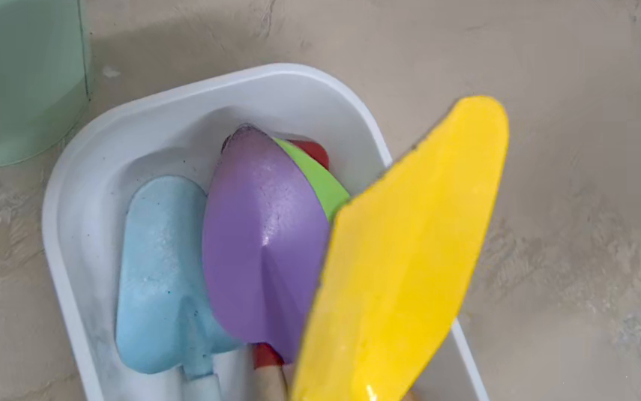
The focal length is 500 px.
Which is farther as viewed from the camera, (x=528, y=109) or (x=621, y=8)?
(x=621, y=8)

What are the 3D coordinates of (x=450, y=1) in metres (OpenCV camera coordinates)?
(0.100, -0.146, 0.385)

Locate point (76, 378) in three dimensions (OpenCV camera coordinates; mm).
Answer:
(-118, 79, 243)

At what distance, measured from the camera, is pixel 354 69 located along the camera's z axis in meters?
0.340

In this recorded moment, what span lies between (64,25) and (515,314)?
311 mm

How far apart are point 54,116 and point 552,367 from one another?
335 millimetres

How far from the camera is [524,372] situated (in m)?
0.344

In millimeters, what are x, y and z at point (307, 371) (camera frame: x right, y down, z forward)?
(-3, 29, 97)

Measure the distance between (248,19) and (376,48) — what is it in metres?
0.093

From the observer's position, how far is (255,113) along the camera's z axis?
262 millimetres

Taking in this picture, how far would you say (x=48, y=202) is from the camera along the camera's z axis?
19.9 cm

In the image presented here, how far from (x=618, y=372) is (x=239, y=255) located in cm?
29.0

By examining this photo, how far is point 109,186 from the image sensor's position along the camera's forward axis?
10.15 inches

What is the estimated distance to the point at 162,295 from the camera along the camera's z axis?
0.845 feet

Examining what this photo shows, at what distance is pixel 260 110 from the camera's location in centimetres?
26.1

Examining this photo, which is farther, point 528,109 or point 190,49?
point 528,109

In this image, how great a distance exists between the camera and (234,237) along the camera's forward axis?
241mm

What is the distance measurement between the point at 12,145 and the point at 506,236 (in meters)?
0.306

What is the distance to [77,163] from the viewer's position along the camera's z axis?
211mm

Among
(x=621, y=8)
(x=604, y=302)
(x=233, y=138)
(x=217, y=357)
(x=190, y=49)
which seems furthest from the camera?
(x=621, y=8)

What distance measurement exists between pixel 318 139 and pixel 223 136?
5.3 centimetres

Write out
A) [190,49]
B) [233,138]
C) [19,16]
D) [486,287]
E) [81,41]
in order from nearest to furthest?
[19,16]
[81,41]
[233,138]
[190,49]
[486,287]

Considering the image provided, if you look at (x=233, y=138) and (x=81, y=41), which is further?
(x=233, y=138)
